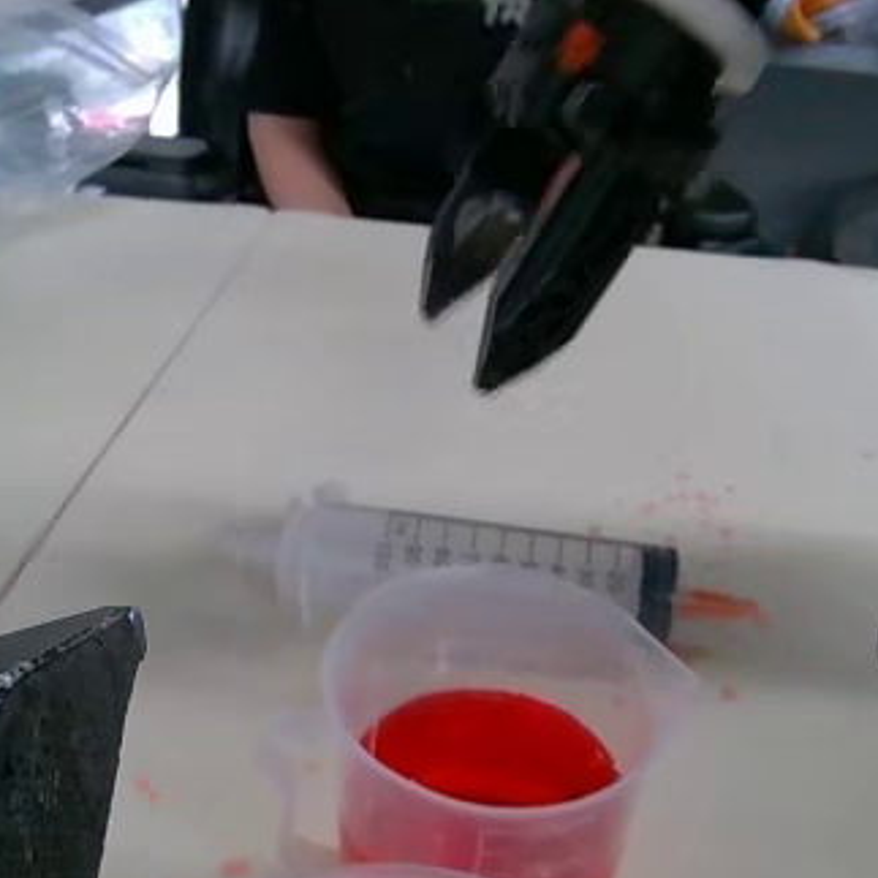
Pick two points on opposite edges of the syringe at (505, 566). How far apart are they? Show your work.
Physical size: about 16.0 cm
Opposite edges: (231, 552), (676, 576)
Size in pixels = sqrt((676 - 231)^2 + (576 - 552)^2) = 446 px
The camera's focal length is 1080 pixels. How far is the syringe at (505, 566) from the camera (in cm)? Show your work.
Depth = focal length * physical size / size in pixels = 1080 * 16.0 / 446 = 38.7 cm
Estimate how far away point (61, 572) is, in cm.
38.4
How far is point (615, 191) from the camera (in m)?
0.28
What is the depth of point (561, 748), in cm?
26.0
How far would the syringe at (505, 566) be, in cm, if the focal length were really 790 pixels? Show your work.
Depth = focal length * physical size / size in pixels = 790 * 16.0 / 446 = 28.3 cm
